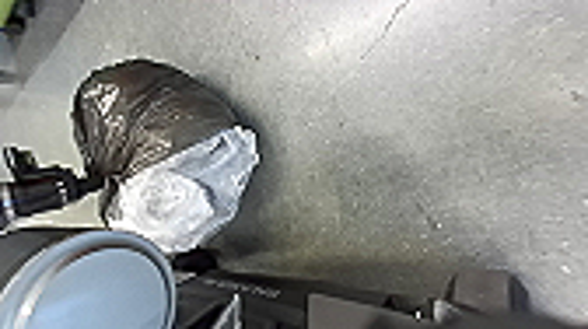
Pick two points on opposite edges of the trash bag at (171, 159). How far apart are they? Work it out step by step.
True size ≈ 28.6 cm
Endpoints: (74, 115), (239, 191)
Size in the image = √((239 − 74)² + (191 − 115)²) = 182 px
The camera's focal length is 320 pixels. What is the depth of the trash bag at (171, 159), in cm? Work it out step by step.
Distance = focal length × true size / size in the image = 320 × 28.6 / 182 = 50.3 cm
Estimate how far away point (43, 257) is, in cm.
22.0
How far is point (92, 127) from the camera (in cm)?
48.5
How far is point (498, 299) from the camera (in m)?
0.320
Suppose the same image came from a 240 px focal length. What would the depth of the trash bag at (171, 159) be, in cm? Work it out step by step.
Distance = focal length × true size / size in the image = 240 × 28.6 / 182 = 37.7 cm
